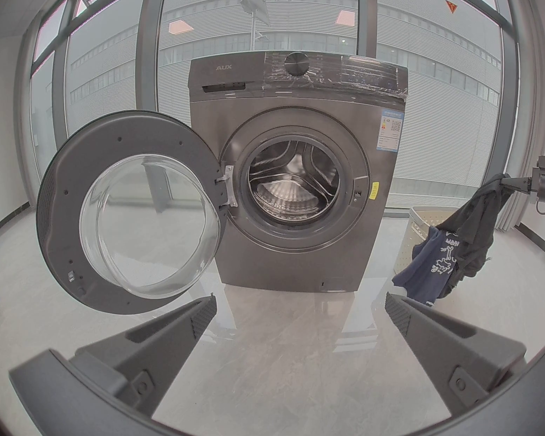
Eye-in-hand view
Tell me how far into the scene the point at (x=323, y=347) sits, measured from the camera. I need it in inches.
Approx. 21.0 in.
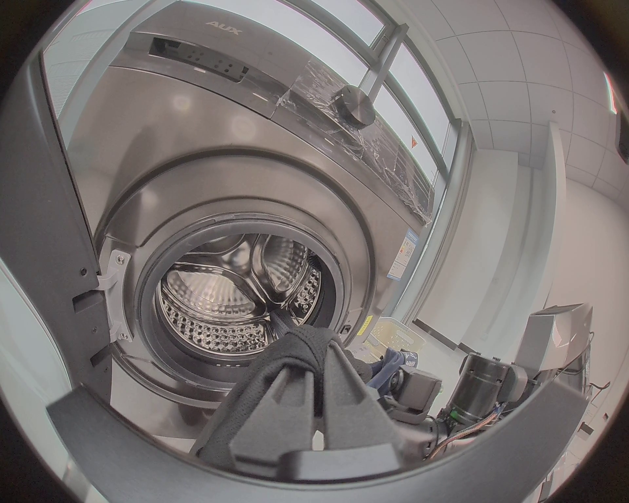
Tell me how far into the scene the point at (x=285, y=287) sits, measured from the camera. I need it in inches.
Approx. 22.9 in.
